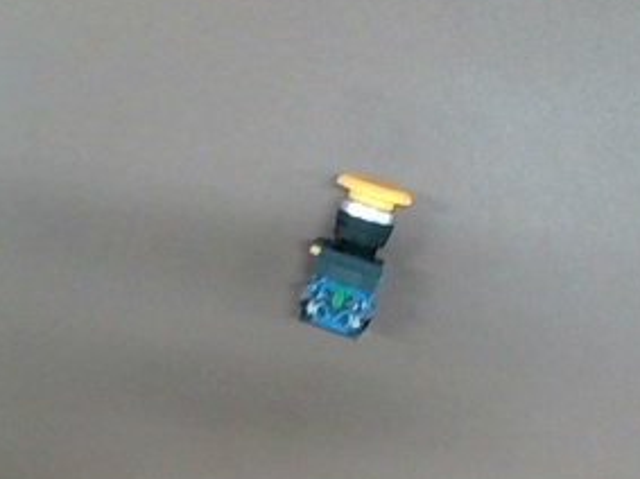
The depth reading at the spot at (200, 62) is 46.4 cm.
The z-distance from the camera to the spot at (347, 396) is 46.5 cm.
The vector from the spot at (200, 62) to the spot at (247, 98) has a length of 3.0 cm.
